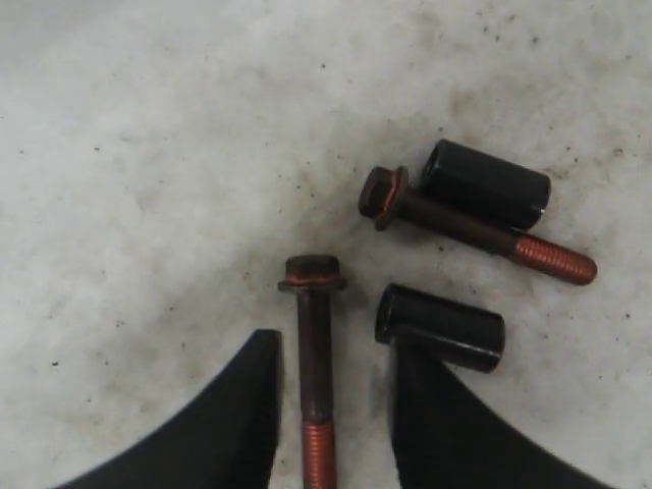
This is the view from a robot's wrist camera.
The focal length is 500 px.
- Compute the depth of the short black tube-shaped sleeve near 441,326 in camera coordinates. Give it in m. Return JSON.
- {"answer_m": 0.140}
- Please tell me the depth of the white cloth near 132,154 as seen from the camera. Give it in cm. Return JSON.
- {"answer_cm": 15.5}
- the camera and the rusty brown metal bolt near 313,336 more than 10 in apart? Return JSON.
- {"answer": false}
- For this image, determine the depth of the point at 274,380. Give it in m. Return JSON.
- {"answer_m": 0.101}
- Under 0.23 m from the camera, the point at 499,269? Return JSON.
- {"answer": true}
